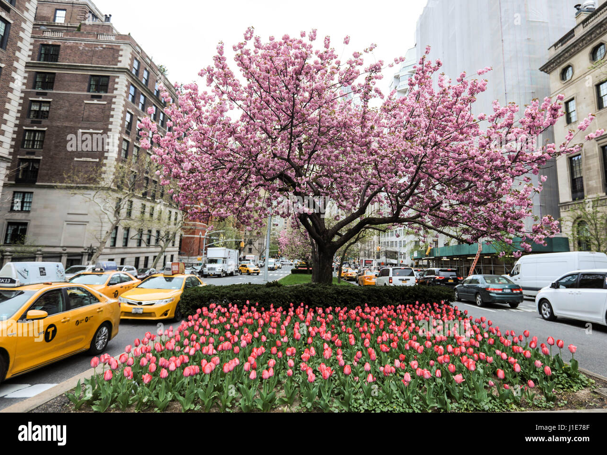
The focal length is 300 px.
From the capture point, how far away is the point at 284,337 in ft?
17.2

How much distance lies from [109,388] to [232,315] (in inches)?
133

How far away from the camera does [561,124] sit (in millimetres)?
27803

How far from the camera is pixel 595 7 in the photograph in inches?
1252

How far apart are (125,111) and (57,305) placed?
3532 centimetres

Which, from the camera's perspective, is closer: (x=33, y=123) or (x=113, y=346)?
(x=113, y=346)

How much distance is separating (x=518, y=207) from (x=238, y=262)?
46766 mm

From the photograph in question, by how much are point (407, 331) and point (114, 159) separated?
113ft

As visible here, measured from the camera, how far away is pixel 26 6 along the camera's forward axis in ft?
71.7

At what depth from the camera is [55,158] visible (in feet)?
103

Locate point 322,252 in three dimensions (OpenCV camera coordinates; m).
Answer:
(0.70, 0.93, 11.12)

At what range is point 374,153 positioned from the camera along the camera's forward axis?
9450mm

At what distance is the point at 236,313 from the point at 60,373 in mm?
3299

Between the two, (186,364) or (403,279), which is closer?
(186,364)

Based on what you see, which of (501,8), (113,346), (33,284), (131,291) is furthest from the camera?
(501,8)

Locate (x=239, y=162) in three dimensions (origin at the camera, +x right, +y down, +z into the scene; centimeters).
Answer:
(-192, -196, 914)

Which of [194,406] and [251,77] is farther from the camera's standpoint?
[251,77]

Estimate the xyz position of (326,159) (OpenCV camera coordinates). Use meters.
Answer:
(0.78, -2.26, 10.09)

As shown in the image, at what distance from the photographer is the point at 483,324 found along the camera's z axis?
30.2 ft

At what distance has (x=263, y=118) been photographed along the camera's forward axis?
9289 millimetres

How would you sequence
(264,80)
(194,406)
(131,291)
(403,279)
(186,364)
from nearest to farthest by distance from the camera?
(194,406), (186,364), (264,80), (131,291), (403,279)

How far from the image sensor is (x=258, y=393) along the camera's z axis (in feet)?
13.6
